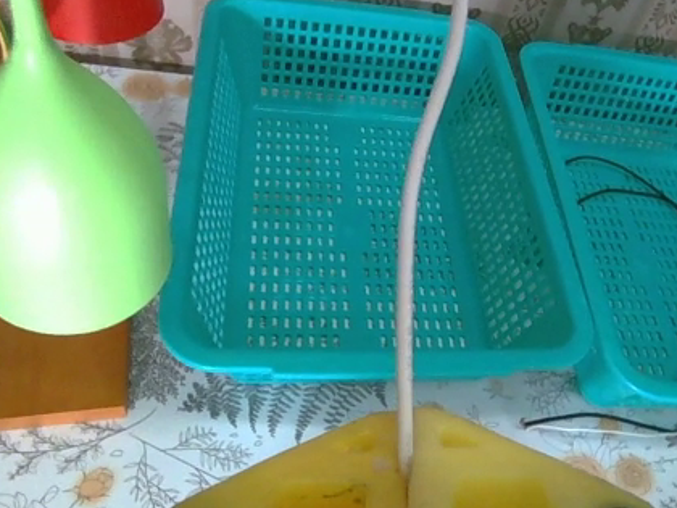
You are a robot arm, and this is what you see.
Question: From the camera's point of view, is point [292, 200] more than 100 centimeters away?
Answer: no

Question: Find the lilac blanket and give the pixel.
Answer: No lilac blanket in view, so I can't say.

